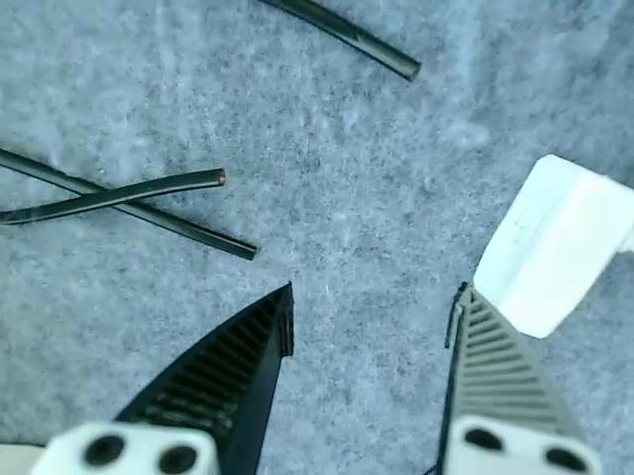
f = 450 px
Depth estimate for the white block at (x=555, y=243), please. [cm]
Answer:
Close to 13.2 cm.
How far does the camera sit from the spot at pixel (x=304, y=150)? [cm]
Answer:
Looks like 14.3 cm.
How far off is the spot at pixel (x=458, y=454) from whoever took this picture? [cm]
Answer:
Its depth is about 7.3 cm.
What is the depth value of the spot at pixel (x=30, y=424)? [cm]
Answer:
Looks like 19.1 cm.
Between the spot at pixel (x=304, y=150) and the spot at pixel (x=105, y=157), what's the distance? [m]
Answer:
Straight line: 0.064 m.
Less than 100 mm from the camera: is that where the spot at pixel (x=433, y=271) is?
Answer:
Nope
